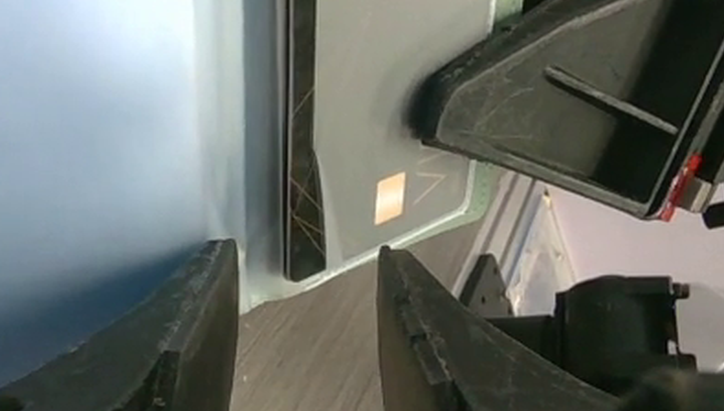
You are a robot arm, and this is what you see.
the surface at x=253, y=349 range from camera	37.4 cm
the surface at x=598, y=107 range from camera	20.1 cm
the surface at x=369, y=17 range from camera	14.4 cm
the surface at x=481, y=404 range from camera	7.3 cm
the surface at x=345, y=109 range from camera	14.9 cm
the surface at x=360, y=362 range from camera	45.9 cm
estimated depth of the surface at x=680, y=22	20.4 cm
